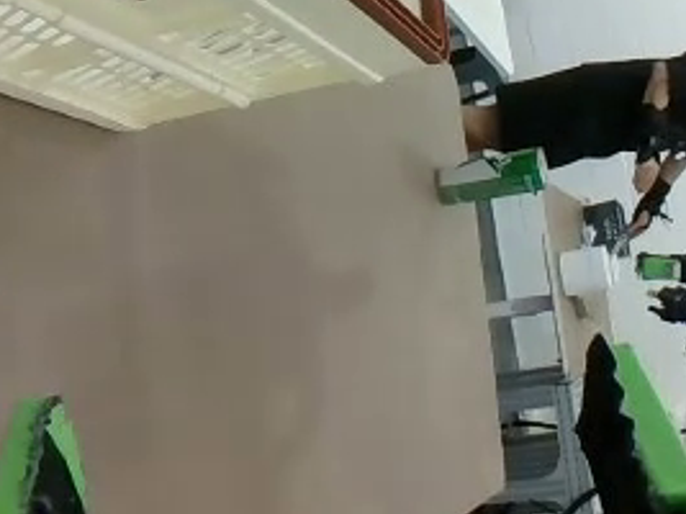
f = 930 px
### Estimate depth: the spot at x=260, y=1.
36.7 cm

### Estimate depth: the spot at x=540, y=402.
304.9 cm

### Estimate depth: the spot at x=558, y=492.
289.7 cm

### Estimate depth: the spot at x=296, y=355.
72.6 cm

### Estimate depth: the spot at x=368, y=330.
86.3 cm

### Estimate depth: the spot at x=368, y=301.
87.4 cm

